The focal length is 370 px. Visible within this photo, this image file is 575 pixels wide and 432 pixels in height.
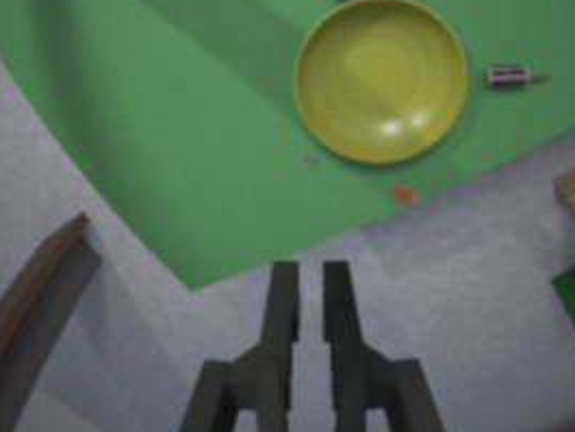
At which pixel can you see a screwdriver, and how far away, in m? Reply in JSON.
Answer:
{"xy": [510, 74], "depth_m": 0.359}

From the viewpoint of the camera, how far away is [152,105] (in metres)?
0.446

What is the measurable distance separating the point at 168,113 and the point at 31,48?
235mm

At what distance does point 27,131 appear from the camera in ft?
4.637

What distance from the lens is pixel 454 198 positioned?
4.767ft

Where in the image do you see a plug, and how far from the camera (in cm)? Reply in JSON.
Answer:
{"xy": [404, 194], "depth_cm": 48.8}

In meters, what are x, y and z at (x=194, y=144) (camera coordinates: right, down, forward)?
(-0.123, -0.093, 0.476)

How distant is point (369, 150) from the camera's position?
0.427 m

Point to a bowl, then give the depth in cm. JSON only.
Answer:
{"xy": [380, 79], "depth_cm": 40.1}

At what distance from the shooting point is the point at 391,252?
1.651 metres

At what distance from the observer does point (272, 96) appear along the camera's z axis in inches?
16.89

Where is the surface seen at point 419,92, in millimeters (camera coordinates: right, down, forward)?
(155, -144, 403)

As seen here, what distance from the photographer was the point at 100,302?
6.871ft

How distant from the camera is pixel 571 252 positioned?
160.1cm
